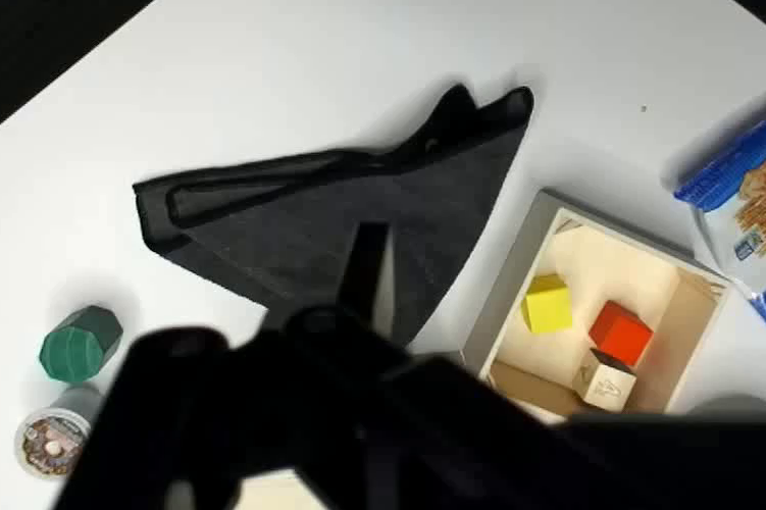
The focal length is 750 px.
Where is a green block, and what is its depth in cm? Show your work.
Pixel: (81, 343)
Endpoints: (60, 323), (102, 366)
Apparent span = √((102 - 60)² + (366 - 323)²) = 60 px
Actual span ≈ 3.8 cm
Distance from the camera = focal length · actual span / apparent span = 750 · 3.8 / 60 = 47.5 cm
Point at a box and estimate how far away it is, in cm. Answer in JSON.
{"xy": [616, 266], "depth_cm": 54.5}
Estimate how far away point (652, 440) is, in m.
0.093
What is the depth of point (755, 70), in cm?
53.4
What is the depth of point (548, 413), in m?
0.494
